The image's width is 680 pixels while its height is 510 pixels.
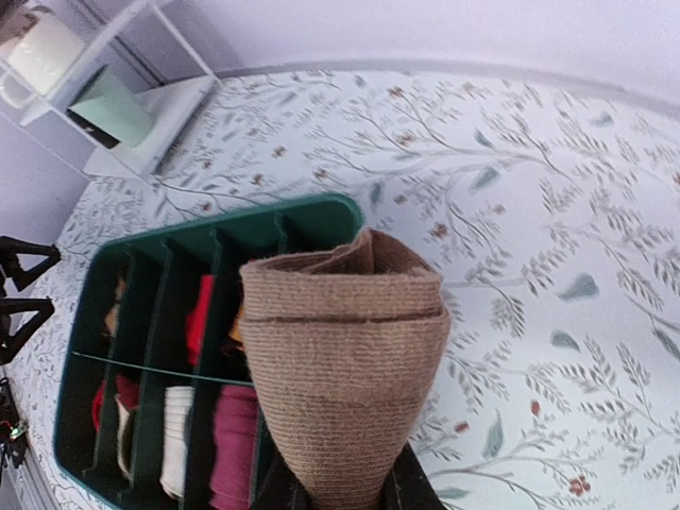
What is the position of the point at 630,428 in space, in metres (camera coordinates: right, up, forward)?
(0.186, -0.113, 0.163)

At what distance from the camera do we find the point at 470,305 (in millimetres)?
245

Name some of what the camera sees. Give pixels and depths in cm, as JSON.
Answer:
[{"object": "socks", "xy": [345, 362], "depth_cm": 6.8}]

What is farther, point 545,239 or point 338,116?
point 338,116

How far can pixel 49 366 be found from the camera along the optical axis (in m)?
0.430

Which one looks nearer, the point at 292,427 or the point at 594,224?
the point at 292,427

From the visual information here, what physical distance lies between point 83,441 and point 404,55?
22.01 inches

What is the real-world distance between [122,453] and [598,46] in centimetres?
56.7

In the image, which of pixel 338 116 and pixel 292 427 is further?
pixel 338 116

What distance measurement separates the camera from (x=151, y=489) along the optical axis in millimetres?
216

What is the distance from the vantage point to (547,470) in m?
0.175

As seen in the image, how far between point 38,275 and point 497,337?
0.457 m

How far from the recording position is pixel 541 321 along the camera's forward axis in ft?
0.720

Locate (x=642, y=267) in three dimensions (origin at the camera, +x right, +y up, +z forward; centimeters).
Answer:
(21.8, -1.1, 20.0)

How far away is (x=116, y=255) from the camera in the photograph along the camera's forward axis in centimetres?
33.0

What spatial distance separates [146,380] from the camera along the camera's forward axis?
24.6cm

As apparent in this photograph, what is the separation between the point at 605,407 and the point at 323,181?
0.307 m

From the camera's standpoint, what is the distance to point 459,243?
10.55 inches
